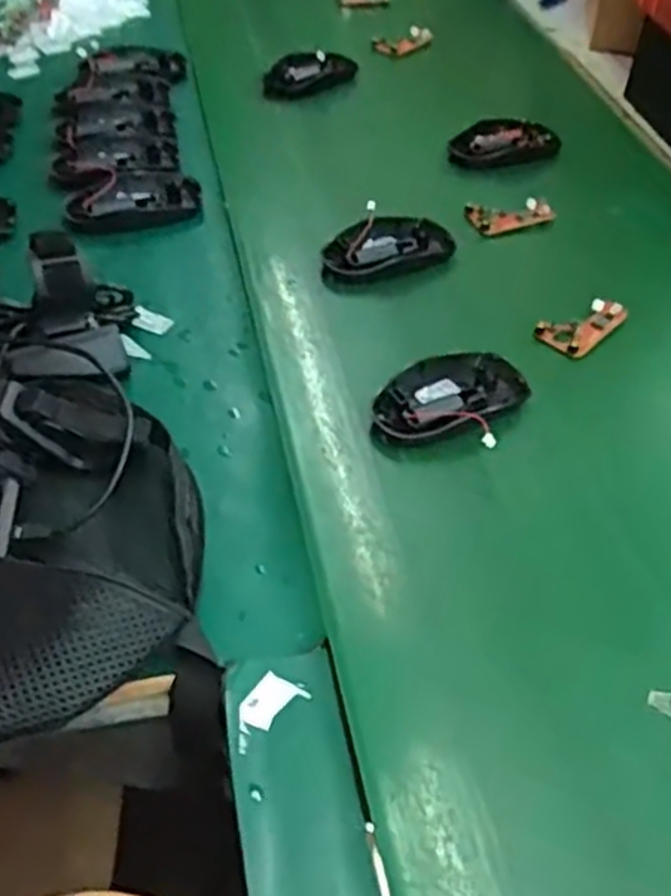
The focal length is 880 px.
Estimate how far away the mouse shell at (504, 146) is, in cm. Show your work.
Endpoints: (447, 148), (559, 137)
Real size ≈ 10.2 cm
Apparent size = √((559 − 447)² + (148 − 137)²) = 113 px
Depth = focal length × real size ÷ apparent size = 880 × 10.2 ÷ 113 = 79.4 cm
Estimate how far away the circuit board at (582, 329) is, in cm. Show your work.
Endpoints: (540, 342), (625, 306)
Real size ≈ 6.5 cm
Apparent size = √((625 − 540)² + (342 − 306)²) = 92 px
Depth = focal length × real size ÷ apparent size = 880 × 6.5 ÷ 92 = 62.2 cm
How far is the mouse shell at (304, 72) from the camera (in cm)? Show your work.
Endpoints: (262, 79), (358, 70)
Real size ≈ 9.7 cm
Apparent size = √((358 − 262)² + (79 − 70)²) = 96 px
Depth = focal length × real size ÷ apparent size = 880 × 9.7 ÷ 96 = 88.9 cm
